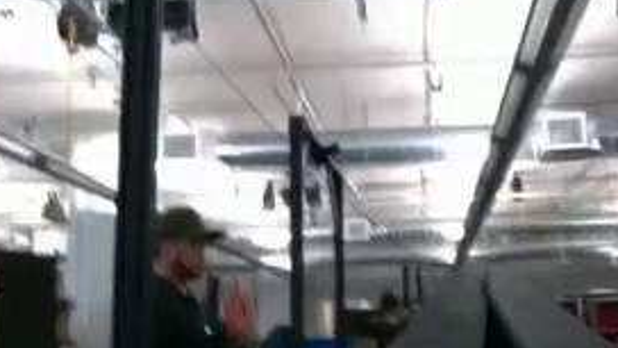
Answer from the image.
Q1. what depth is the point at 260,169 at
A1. 530.2 centimeters

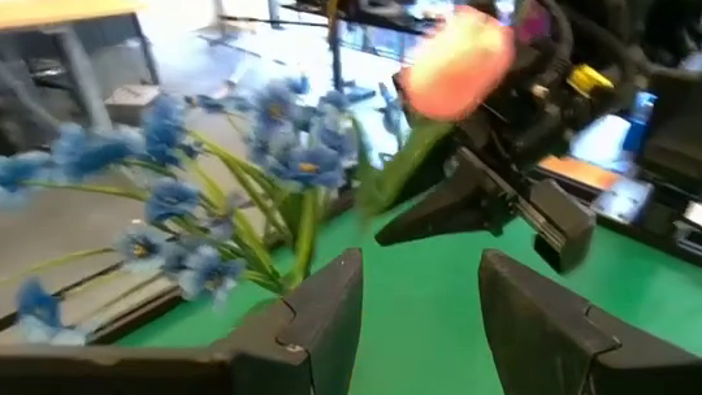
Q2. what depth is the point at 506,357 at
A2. 8.8 centimeters

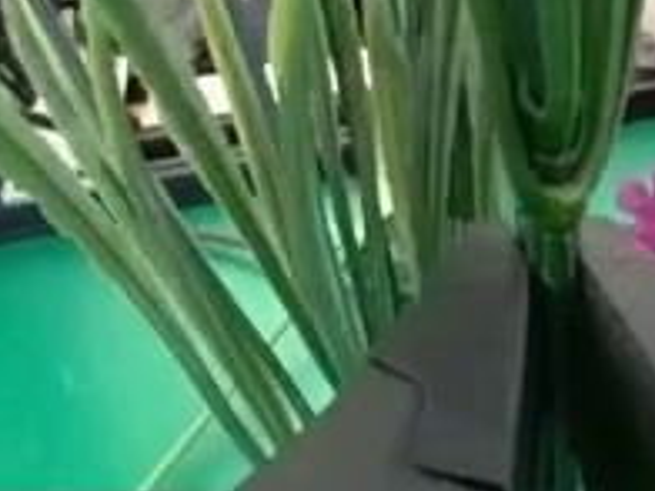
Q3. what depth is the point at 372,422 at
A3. 6.8 centimeters

